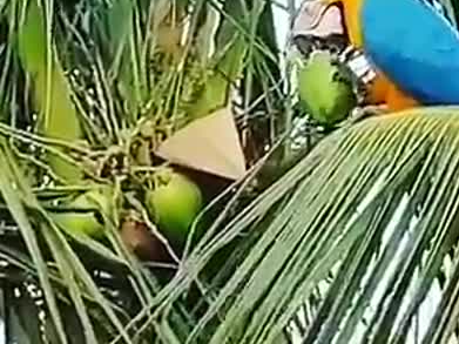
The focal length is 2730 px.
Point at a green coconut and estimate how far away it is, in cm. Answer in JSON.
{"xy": [325, 89], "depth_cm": 405.6}
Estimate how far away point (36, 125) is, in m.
4.33
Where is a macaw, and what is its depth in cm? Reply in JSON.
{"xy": [393, 47], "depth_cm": 421.5}
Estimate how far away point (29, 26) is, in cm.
426.2
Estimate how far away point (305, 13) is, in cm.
413.7
